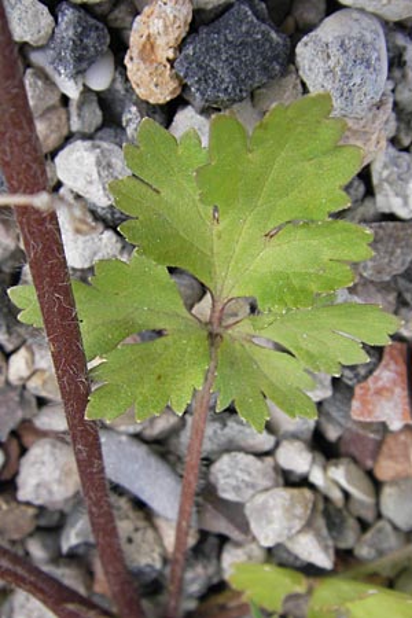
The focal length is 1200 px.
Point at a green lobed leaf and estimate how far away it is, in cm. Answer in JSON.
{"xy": [239, 265], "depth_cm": 15.5}
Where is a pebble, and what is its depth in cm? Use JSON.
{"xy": [223, 437], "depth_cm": 18.7}
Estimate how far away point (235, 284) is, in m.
0.156
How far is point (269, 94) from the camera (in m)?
0.163
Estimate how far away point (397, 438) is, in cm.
18.9
